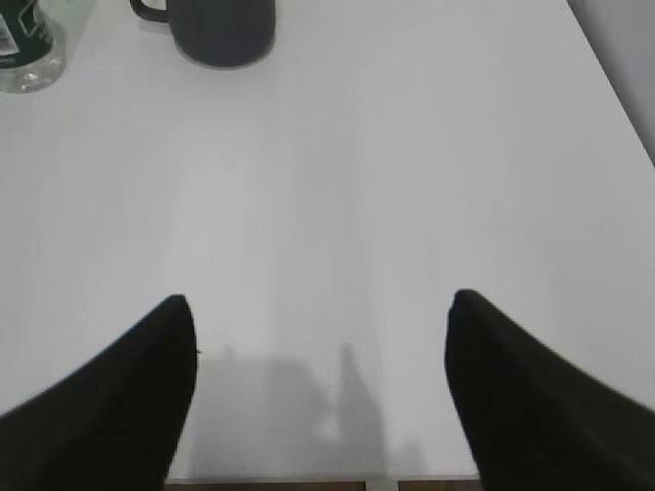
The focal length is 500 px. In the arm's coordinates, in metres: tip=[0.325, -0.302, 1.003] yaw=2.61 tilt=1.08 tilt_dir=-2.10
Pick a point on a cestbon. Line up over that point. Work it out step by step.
Cestbon: at (25, 46)
Where the gripper would land: (321, 479)
Offset right in the image ≈ -0.210 m
Offset up in the image ≈ 0.272 m
Image right, in the arm's axes = (cos(yaw), sin(yaw)) = (cos(2.61), sin(2.61)) = (-0.862, 0.507)
Image up, in the arm's axes = (-sin(yaw), cos(yaw)) = (-0.507, -0.862)
Move = offset right × image right + offset up × image up = -0.210 × (-0.862, 0.507) + 0.272 × (-0.507, -0.862) = (0.043, -0.341) m
Goal = tip + move = (0.325, -0.302) + (0.043, -0.341) = (0.368, -0.643) m
Length of the move = √(0.043² + (-0.341)²) = 0.344 m
Lined up before moving (within 0.02 m)? 0.344 ≥ 0.02, so no
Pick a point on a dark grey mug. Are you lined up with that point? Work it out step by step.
Dark grey mug: at (220, 29)
Where the gripper would land: (321, 479)
Offset right in the image ≈ -0.074 m
Offset up in the image ≈ 0.300 m
Image right, in the arm's axes = (cos(yaw), sin(yaw)) = (cos(2.61), sin(2.61)) = (-0.862, 0.507)
Image up, in the arm's axes = (-sin(yaw), cos(yaw)) = (-0.507, -0.862)
Move = offset right × image right + offset up × image up = -0.074 × (-0.862, 0.507) + 0.300 × (-0.507, -0.862) = (-0.088, -0.296) m
Goal = tip + move = (0.325, -0.302) + (-0.088, -0.296) = (0.237, -0.598) m
Length of the move = √((-0.088)² + (-0.296)²) = 0.309 m
Lined up (within 0.02 m)? 0.309 ≥ 0.02, so no
